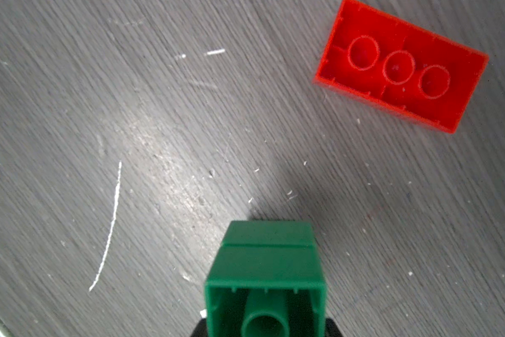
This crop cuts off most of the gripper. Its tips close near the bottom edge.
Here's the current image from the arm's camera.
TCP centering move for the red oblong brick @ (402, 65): Right 5.4 cm / up 7.1 cm.
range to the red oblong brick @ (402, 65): 12.1 cm.
